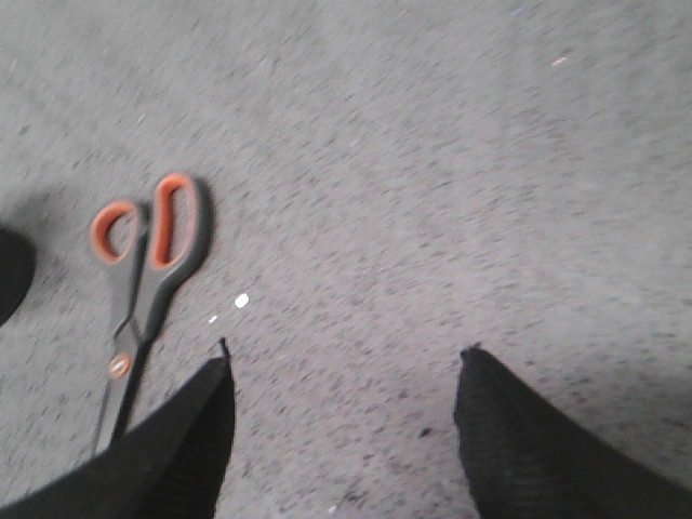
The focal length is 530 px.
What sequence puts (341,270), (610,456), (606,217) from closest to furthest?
(610,456)
(606,217)
(341,270)

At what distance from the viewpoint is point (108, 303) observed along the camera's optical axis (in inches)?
11.81

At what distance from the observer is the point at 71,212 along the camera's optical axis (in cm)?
34.3

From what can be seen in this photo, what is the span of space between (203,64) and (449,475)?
0.31 meters

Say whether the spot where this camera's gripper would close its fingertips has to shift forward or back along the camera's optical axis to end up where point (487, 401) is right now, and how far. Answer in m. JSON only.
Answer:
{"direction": "back", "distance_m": 0.022}

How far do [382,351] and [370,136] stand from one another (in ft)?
0.41

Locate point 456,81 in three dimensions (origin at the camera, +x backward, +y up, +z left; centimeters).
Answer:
(-30.1, 9.4, -6.1)

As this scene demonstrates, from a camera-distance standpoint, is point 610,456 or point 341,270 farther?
point 341,270

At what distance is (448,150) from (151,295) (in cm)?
17.4

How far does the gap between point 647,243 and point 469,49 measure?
15.1cm

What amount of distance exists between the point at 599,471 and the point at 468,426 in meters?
0.04

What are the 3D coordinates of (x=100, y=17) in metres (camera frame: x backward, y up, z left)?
(-0.444, 0.191, 0.208)

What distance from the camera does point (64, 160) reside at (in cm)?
37.0

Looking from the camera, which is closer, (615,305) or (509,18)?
(615,305)

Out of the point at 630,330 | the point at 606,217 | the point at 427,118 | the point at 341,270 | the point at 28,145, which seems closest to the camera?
the point at 630,330

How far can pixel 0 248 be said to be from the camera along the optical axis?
0.32 m

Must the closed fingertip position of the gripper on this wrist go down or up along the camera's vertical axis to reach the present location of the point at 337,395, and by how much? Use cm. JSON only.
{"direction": "down", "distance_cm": 3.4}

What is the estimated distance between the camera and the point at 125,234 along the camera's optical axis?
1.042 feet

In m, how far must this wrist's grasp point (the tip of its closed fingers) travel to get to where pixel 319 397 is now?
0.13

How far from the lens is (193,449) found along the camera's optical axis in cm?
8.6

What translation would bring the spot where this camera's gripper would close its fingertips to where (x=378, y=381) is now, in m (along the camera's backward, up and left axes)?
(-0.118, -0.027, -0.012)

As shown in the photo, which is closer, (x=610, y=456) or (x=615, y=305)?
(x=610, y=456)

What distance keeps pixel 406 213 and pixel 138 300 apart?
0.15 metres

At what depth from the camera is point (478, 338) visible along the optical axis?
23.1 centimetres

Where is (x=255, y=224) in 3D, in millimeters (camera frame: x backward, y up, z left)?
(-296, 13, 53)

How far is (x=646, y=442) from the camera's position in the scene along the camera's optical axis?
0.645 ft

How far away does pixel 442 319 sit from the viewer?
24.0cm
